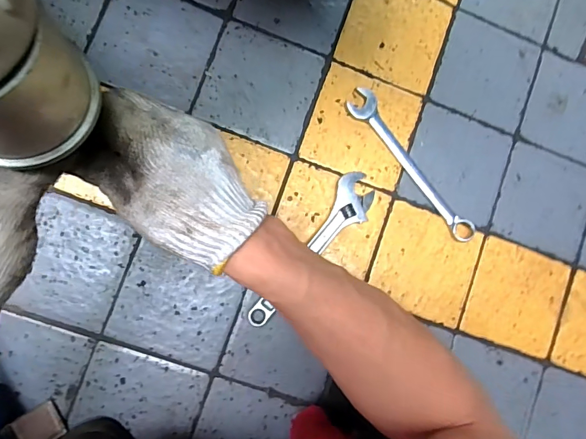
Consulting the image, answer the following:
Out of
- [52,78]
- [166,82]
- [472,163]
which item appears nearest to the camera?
[52,78]

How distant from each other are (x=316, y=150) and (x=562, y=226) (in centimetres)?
39.1

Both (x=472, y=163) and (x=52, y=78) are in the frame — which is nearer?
(x=52, y=78)

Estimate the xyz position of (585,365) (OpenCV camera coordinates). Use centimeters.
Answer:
(43.7, 21.7, 61.0)

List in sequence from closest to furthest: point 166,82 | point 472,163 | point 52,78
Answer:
1. point 52,78
2. point 166,82
3. point 472,163

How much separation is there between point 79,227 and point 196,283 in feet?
0.544

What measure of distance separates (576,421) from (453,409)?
44.7cm

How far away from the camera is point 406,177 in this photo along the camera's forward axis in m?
0.589

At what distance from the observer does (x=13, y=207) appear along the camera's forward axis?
224mm

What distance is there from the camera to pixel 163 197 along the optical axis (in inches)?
9.98

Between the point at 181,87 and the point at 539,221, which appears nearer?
the point at 181,87

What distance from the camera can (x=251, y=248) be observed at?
0.279m

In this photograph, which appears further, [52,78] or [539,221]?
[539,221]

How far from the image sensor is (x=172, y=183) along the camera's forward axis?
25.3 cm

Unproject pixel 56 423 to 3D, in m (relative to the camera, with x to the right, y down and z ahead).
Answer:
(-0.292, 0.252, 0.506)

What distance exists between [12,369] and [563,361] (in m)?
0.759

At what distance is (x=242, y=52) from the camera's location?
56.5 centimetres

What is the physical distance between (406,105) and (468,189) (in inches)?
6.00

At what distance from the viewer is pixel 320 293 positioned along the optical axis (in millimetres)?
292

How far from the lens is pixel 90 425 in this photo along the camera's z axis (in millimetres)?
507

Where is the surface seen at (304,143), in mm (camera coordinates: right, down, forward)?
(16, -107, 571)

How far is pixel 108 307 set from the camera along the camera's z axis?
0.527m

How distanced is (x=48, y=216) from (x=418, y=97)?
1.742 feet
